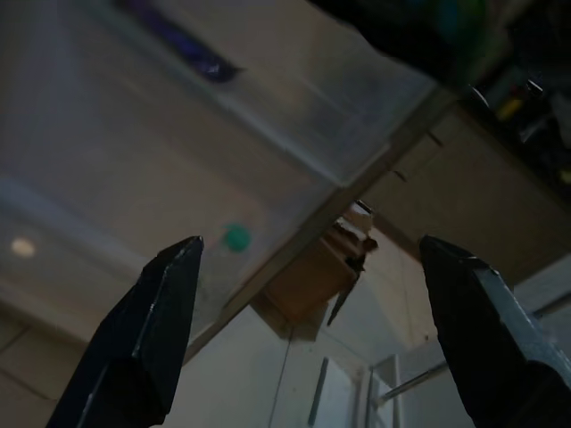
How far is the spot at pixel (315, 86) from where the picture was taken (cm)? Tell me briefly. The camera is separated from the spot at pixel (315, 86) by 32.9 centimeters.
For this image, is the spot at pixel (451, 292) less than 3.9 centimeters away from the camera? no
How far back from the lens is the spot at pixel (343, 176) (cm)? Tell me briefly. From the lens, the spot at pixel (343, 176) is about 37.8 centimeters away.
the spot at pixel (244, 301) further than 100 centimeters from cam no
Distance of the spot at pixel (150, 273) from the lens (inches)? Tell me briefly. Looking through the camera, the spot at pixel (150, 273) is about 3.3 inches away.
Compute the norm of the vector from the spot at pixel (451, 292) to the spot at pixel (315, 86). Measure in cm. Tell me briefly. Between the spot at pixel (451, 292) and the spot at pixel (315, 86), the distance is 27.6 centimeters.
